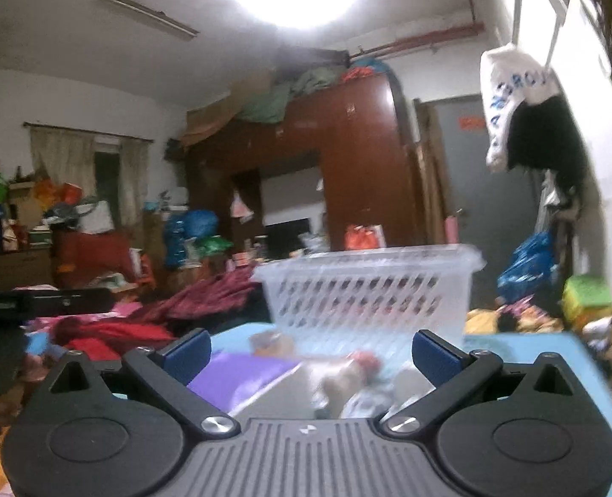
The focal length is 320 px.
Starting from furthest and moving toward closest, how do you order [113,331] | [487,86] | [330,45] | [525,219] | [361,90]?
[330,45] > [361,90] > [525,219] > [487,86] > [113,331]

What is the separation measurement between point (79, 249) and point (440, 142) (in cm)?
353.1

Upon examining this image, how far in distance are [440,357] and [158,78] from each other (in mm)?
4424

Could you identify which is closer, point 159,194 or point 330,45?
point 330,45

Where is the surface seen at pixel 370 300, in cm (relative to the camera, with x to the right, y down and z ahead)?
(7.2, 5.7, 34.6)

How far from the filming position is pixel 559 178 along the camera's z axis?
1007mm

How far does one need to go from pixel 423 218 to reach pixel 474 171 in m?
0.64

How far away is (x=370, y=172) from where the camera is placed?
2.60 metres

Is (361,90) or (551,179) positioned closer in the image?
(551,179)

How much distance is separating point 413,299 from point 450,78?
321.4 centimetres

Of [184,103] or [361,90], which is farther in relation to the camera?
[184,103]

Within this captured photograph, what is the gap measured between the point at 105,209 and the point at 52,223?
2.167 feet

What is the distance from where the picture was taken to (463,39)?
97.59 inches

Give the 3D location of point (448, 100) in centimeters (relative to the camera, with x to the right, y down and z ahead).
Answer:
(139.2, -147.4, 265.8)

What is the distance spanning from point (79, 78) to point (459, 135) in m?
4.36

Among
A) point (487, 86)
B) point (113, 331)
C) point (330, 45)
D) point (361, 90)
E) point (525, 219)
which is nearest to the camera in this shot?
point (113, 331)

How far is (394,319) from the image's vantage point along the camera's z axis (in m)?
0.34

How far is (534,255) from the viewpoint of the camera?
52.29 inches

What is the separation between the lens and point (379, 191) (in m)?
2.57

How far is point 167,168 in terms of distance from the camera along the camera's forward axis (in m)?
4.00

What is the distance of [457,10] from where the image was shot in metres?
2.30

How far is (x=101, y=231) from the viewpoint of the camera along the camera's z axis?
109.30 inches

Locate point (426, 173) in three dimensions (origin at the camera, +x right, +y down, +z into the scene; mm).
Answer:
(1093, -691, 2707)
